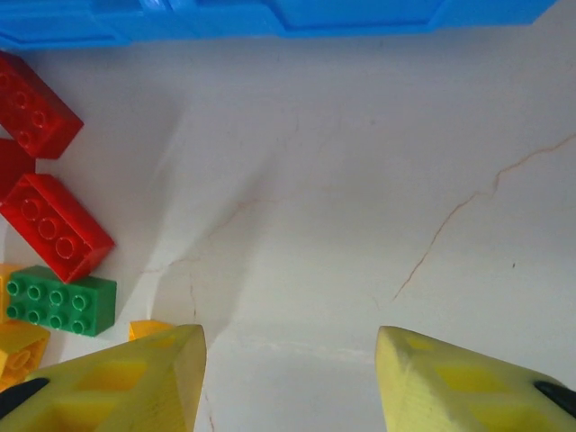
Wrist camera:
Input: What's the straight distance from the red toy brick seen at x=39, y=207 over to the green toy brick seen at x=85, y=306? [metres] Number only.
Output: 0.066
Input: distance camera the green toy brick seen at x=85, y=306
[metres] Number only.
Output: 0.210
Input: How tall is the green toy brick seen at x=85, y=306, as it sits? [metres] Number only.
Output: 0.024
